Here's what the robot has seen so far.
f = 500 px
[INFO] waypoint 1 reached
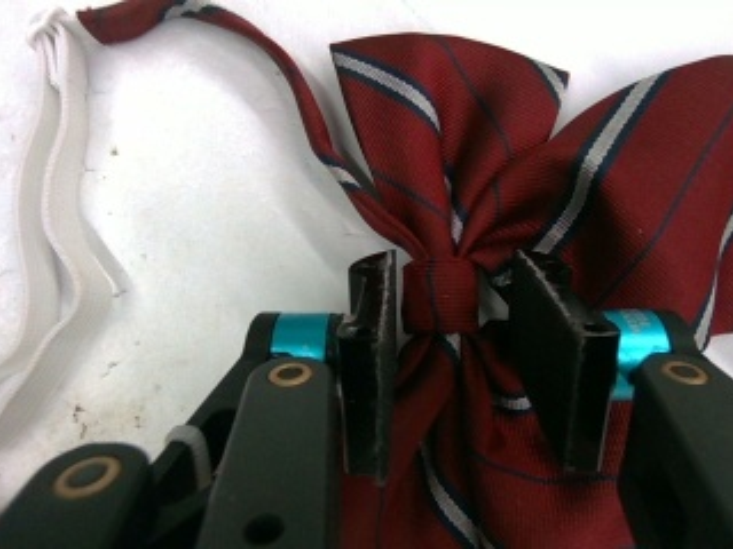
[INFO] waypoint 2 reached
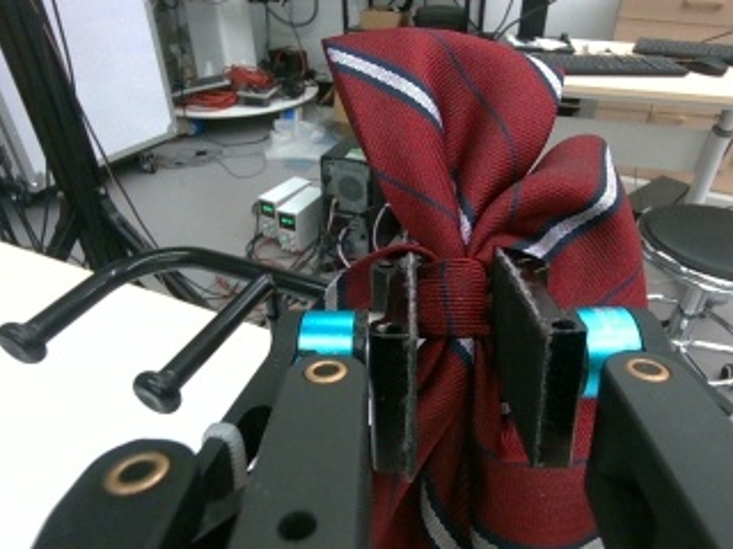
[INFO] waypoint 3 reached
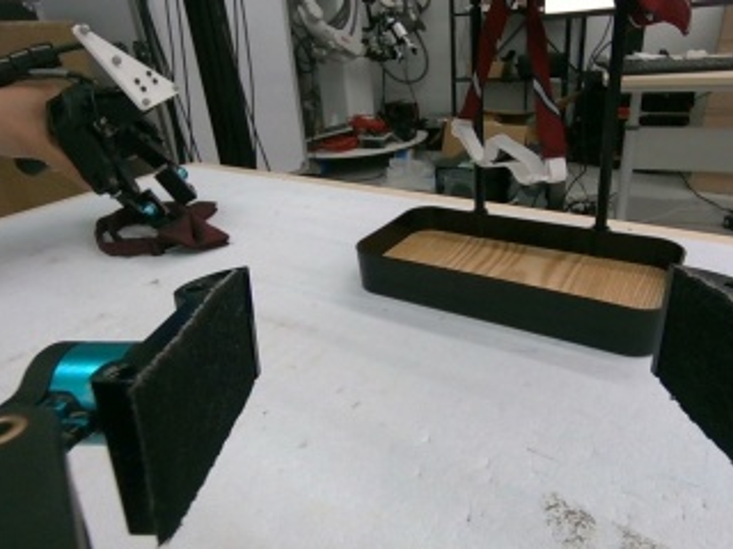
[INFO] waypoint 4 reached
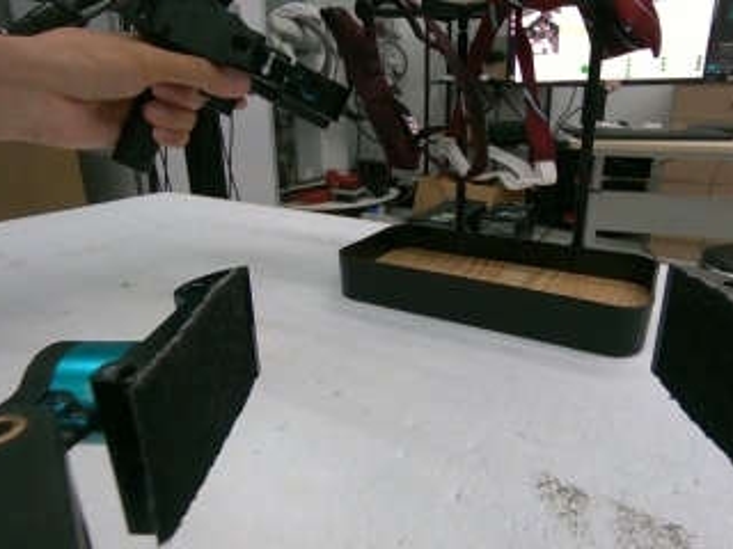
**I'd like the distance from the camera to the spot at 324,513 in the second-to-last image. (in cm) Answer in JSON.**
{"result_cm": 19.4}

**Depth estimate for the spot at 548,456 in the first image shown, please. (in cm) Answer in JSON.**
{"result_cm": 10.0}

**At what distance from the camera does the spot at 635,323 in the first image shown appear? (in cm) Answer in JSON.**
{"result_cm": 7.1}

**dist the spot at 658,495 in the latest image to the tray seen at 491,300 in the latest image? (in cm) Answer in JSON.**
{"result_cm": 13.6}

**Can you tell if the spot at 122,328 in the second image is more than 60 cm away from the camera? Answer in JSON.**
{"result": false}

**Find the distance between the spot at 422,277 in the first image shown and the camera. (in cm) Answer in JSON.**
{"result_cm": 10.2}

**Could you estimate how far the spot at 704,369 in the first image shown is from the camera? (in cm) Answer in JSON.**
{"result_cm": 6.3}

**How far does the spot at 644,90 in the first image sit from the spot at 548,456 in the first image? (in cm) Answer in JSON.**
{"result_cm": 8.1}

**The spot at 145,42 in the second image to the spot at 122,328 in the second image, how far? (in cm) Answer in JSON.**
{"result_cm": 209.9}

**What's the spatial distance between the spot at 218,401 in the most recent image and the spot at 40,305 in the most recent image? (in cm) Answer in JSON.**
{"result_cm": 32.8}

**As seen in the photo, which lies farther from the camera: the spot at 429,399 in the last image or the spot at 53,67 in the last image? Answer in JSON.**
{"result": "spot at 53,67 in the last image"}

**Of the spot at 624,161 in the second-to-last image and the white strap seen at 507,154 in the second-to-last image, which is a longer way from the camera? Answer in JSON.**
{"result": "spot at 624,161 in the second-to-last image"}

